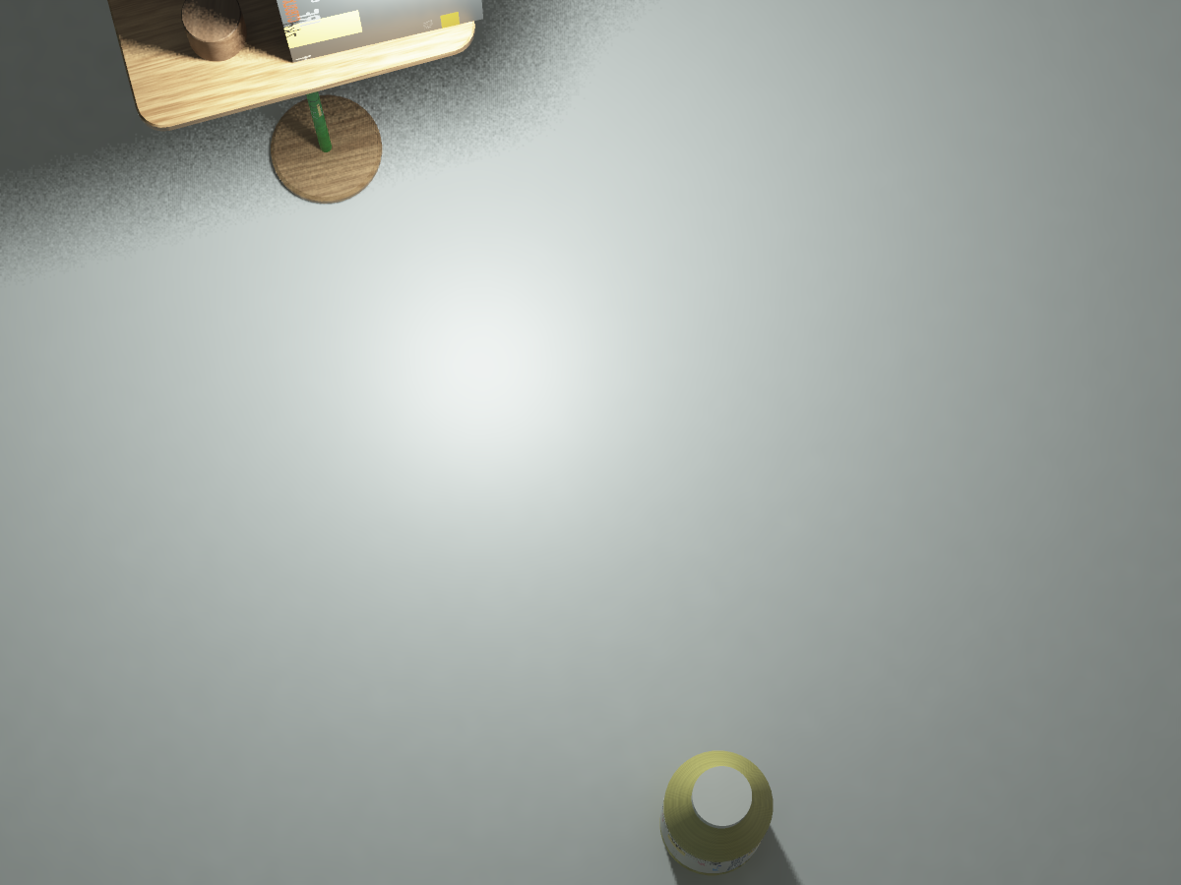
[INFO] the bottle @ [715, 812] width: 0.05 m.
